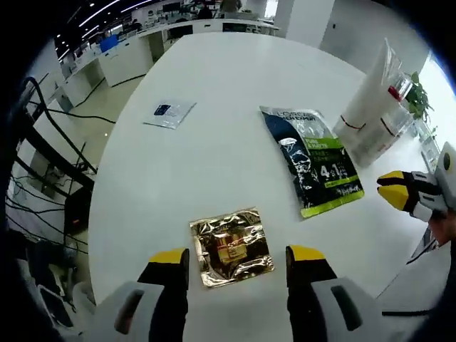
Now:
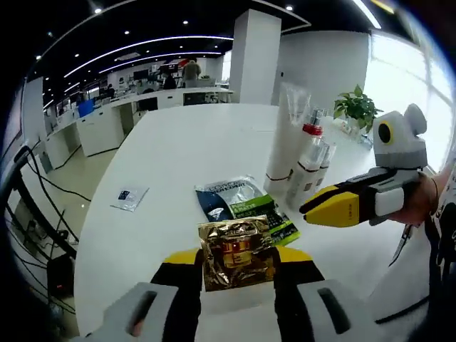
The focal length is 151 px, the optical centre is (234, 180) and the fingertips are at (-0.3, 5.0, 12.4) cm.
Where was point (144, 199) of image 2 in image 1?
[191, 114]
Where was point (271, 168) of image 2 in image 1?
[349, 114]
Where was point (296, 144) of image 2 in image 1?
[378, 101]
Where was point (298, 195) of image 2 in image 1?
[370, 152]
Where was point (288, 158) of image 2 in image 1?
[367, 111]
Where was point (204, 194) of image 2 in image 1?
[271, 117]
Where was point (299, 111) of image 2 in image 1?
[388, 73]
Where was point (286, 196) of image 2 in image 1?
[356, 148]
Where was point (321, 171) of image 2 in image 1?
[396, 138]
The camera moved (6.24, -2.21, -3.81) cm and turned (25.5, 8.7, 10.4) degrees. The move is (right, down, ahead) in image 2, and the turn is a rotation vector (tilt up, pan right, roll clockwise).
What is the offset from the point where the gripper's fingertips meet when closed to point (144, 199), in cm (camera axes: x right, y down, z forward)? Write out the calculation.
In image 1: (191, 114)
Lens distortion: too large to triangulate
Depth by eye ≈ 22.9 cm
Right of the camera ≈ -15.7 cm
Down from the camera ≈ 3.3 cm
Offset = (right, down, depth) - fingertips = (-15.7, 3.3, 22.9) - (-0.3, 5.0, 12.4) = (-15.4, -1.7, 10.5) cm
Between the fingers? no
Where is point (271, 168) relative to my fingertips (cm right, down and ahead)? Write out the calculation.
In image 1: (349, 114)
Lens distortion: too large to triangulate
Depth by eye ≈ 24.1 cm
Right of the camera ≈ 6.1 cm
Down from the camera ≈ -1.9 cm
Offset = (right, down, depth) - fingertips = (6.1, -1.9, 24.1) - (-0.3, 5.0, 12.4) = (6.4, -6.9, 11.7) cm
Between the fingers? no
